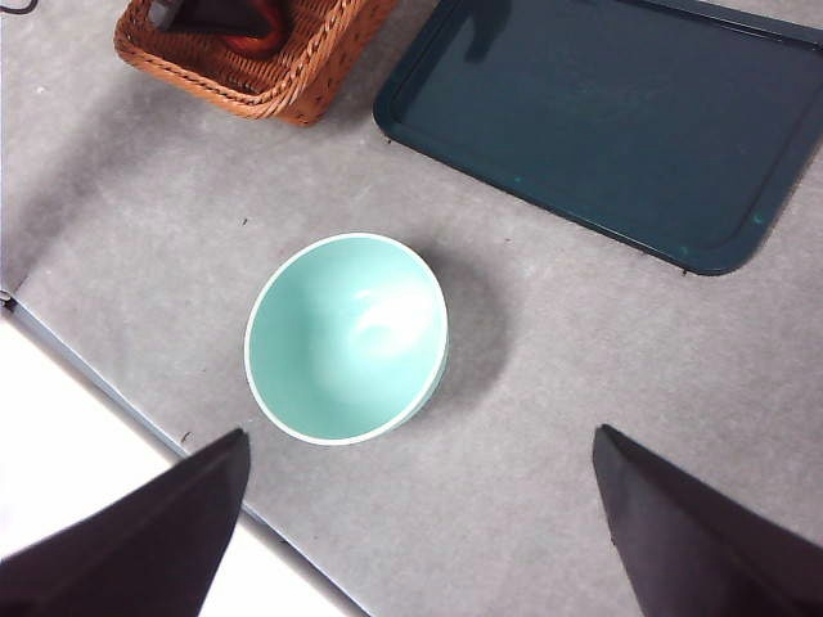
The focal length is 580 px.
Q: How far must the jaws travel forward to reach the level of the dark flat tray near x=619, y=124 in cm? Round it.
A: 27 centimeters
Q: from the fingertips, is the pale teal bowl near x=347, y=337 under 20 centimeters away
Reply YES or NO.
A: NO
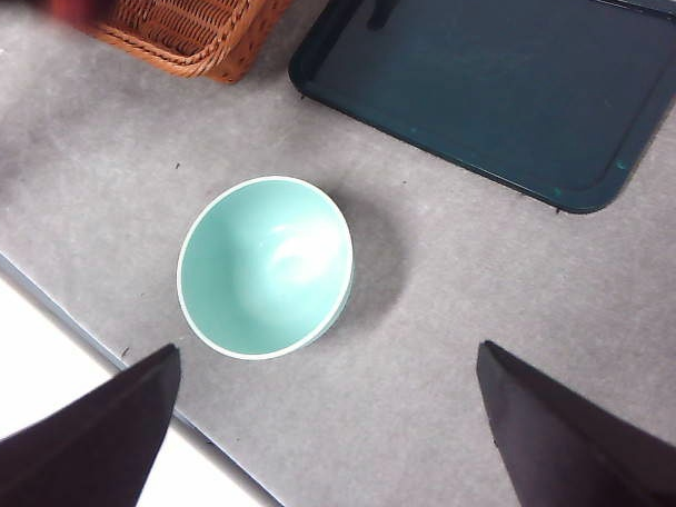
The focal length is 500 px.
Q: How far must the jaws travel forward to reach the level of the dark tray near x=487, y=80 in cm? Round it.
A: 28 centimeters
